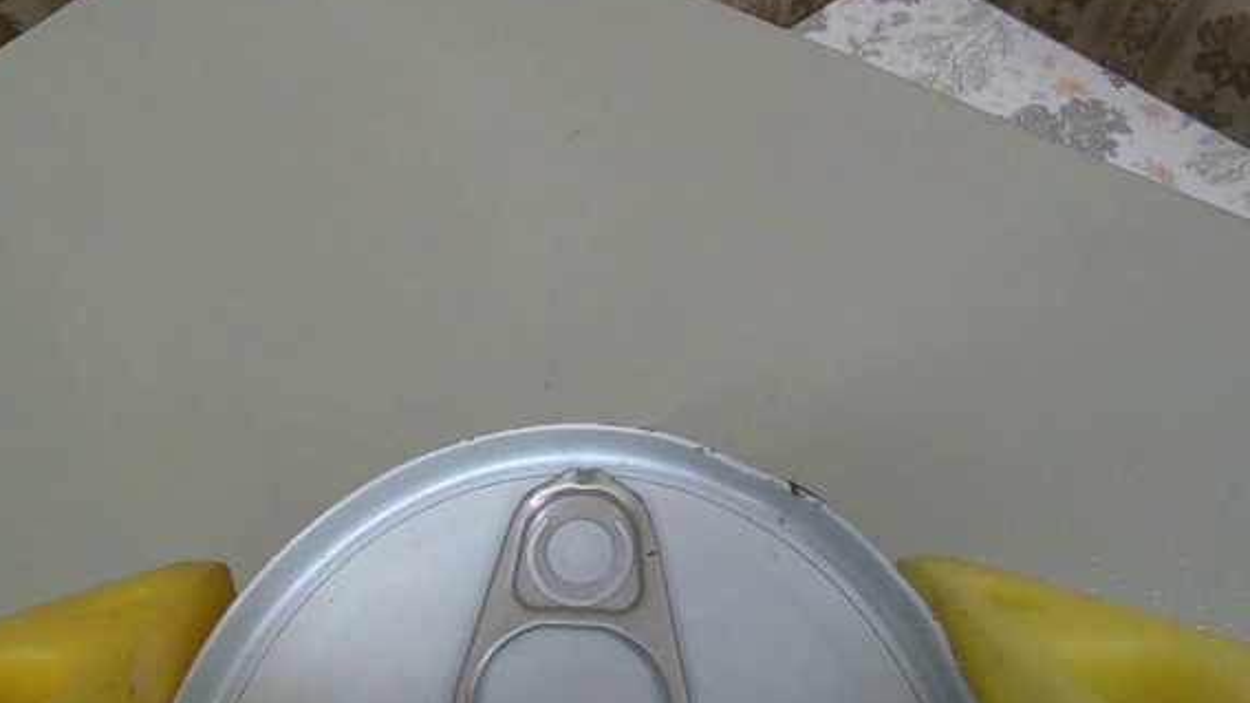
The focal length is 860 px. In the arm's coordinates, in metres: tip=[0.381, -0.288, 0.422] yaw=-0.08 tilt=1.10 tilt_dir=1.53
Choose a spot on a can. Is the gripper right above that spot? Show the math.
Can: at (556, 620)
Where the gripper would land: (568, 604)
Offset right in the picture ≈ 0.000 m
Offset up in the picture ≈ -0.006 m
Picture right, in the arm's axes = (cos(yaw), sin(yaw)) = (cos(-0.08), sin(-0.08)) = (0.997, -0.080)
Picture up, in the arm's axes = (-sin(yaw), cos(yaw)) = (0.080, 0.997)
Move = offset right × picture right + offset up × picture up = 0.000 × (0.997, -0.080) + (-0.006) × (0.080, 0.997) = (0.000, -0.006) m
Goal = tip + move = (0.381, -0.288) + (0.000, -0.006) = (0.381, -0.294) m
Length of the move = √(0.000² + (-0.006)²) = 0.006 m
Lined up (within 0.02 m)? 0.006 < 0.02, so yes
